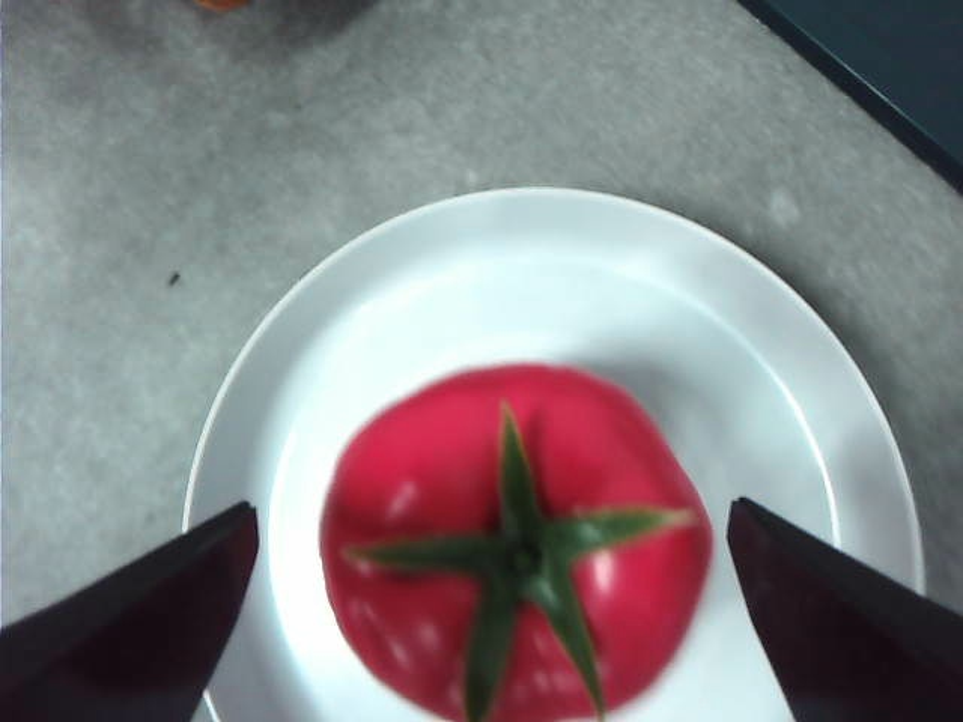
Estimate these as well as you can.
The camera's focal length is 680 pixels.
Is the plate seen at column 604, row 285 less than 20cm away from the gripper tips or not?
Yes.
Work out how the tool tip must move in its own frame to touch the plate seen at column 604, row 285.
Right: 0.030m, up: 0.023m, forward: 0.080m.
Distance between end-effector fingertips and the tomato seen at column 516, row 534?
0.004m.
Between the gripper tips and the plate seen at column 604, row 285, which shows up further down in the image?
The gripper tips.
